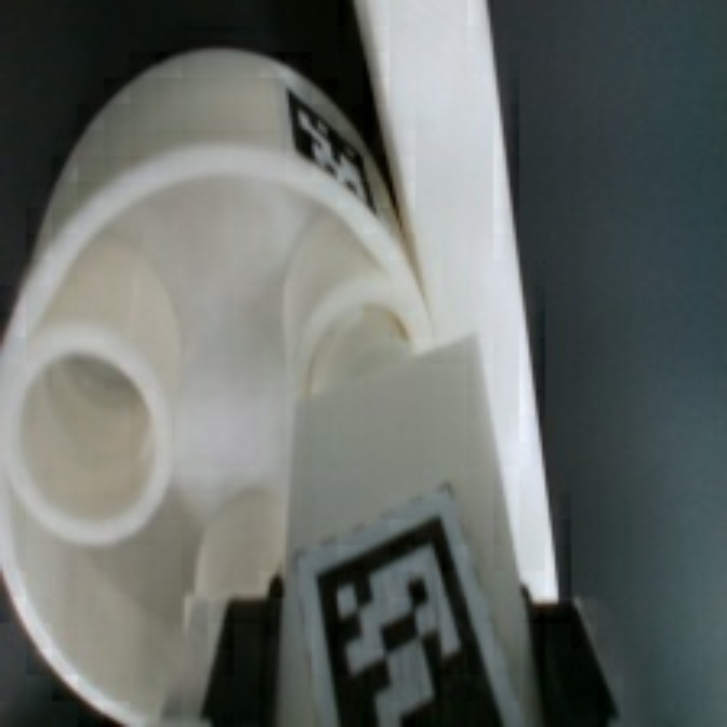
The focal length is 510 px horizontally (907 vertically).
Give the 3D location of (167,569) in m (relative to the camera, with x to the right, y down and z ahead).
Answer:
(-0.058, 0.034, 0.148)

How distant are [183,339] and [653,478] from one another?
0.170 metres

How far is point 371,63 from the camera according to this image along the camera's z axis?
98 mm

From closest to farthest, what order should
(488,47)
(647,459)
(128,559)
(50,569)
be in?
1. (488,47)
2. (50,569)
3. (128,559)
4. (647,459)

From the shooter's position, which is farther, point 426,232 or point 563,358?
point 563,358

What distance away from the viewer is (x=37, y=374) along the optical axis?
0.100m

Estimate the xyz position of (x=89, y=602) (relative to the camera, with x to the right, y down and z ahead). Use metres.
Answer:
(-0.074, 0.036, 0.136)

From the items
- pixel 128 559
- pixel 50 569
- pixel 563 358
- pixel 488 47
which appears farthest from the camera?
pixel 563 358

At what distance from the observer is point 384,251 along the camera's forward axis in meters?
0.107

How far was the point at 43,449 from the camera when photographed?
11.1 centimetres

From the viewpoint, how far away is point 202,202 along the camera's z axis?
0.115m

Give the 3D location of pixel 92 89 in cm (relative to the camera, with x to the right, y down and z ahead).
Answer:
(-6.1, -3.3, 11.4)

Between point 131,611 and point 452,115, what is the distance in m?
0.117

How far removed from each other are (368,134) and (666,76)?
0.084 m

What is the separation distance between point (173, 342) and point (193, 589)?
0.176ft

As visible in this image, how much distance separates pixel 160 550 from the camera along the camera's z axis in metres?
0.146

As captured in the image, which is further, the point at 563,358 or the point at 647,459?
the point at 647,459

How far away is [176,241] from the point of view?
0.117m

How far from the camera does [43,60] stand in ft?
0.361

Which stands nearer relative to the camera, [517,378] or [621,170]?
[517,378]

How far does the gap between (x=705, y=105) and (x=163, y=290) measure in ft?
0.493

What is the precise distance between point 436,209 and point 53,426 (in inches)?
3.51

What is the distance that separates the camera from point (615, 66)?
0.451 feet
